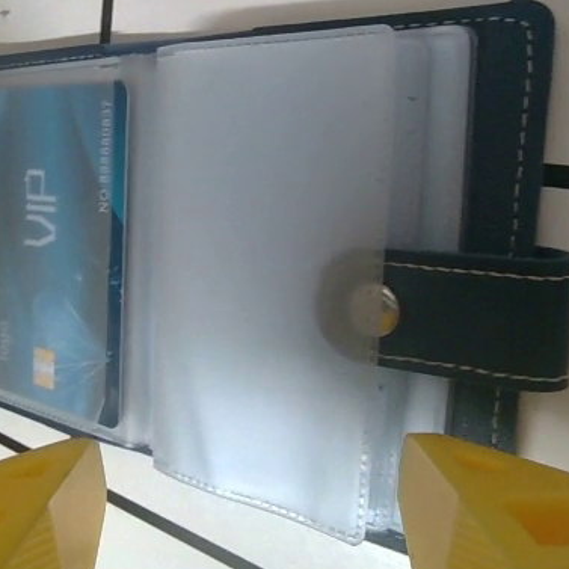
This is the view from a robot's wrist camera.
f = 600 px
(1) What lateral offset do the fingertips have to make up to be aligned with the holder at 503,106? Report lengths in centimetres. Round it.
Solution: 4 centimetres to the right.
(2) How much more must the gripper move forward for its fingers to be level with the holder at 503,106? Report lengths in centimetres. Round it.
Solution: About 3 centimetres.
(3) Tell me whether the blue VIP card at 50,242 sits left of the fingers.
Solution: Yes.
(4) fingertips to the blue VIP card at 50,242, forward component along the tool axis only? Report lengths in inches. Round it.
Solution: About 3 inches.
